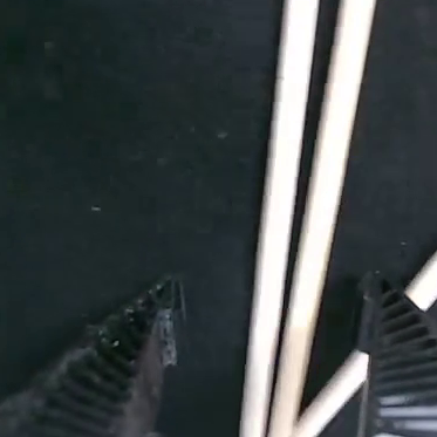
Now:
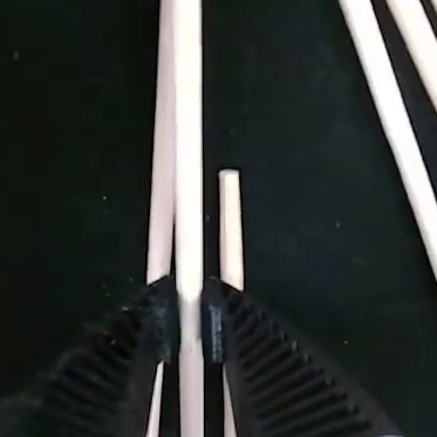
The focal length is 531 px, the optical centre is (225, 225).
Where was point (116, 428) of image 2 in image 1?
on the gripper
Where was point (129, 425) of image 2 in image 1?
on the gripper
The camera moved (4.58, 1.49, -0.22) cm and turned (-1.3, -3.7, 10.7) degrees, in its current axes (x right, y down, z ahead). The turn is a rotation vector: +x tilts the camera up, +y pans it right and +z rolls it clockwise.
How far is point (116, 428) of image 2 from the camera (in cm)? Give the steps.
In image 1: it moves with the camera, so can't triangulate
Estimated depth ≈ 8.9 cm
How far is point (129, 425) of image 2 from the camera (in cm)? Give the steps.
In image 1: it moves with the camera, so can't triangulate
Estimated depth ≈ 9.3 cm
